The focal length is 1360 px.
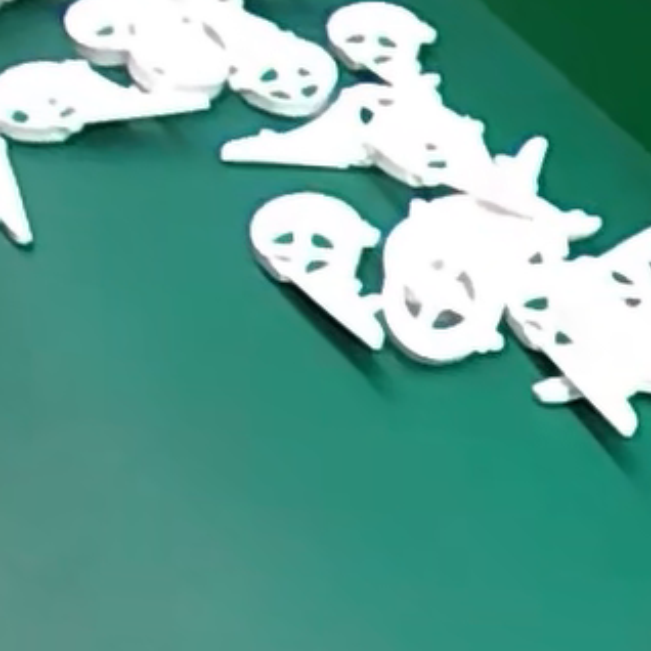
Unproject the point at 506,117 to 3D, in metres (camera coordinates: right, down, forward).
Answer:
(0.080, -0.092, 0.596)

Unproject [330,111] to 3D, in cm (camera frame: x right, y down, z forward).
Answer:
(0.2, -9.5, 60.4)

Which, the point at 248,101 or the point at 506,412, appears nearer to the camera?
the point at 506,412

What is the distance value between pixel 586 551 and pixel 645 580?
0.88 inches

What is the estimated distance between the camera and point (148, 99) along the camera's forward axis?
594mm

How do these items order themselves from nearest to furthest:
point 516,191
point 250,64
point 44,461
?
point 44,461, point 516,191, point 250,64

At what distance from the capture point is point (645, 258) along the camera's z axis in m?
0.561

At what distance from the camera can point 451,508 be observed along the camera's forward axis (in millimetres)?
479

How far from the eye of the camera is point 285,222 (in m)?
0.563

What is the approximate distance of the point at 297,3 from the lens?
66.6 centimetres

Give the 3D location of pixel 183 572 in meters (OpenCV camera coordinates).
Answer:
(-0.047, 0.082, 0.459)

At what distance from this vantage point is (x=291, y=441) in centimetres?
49.6

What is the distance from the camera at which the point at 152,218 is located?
1.856 ft

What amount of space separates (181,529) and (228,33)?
26.9 centimetres

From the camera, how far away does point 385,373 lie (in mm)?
513

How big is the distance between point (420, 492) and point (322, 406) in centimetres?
5.1

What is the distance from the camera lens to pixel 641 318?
51.8 cm

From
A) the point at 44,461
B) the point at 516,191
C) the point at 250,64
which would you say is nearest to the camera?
the point at 44,461

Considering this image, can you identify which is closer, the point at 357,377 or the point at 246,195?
the point at 357,377

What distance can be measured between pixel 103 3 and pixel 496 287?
0.253 metres

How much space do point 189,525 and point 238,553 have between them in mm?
20

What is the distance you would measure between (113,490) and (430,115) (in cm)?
22.4

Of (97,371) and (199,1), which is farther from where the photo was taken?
(199,1)
